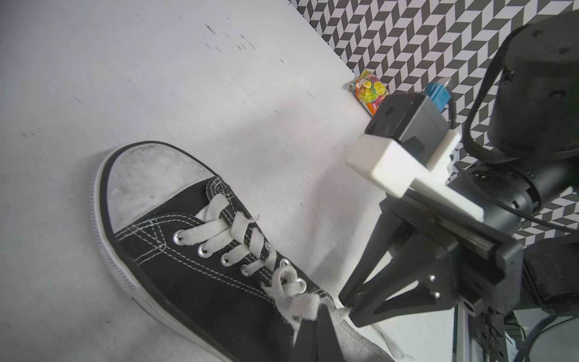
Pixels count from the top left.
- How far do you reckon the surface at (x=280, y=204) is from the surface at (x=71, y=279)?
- It comes to 6.3 in.
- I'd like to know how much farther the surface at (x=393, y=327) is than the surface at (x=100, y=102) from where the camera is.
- 2.0 in.
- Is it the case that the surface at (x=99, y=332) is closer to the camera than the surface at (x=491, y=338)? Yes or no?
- Yes
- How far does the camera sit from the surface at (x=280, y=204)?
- Roughly 8.9 in from the viewpoint.
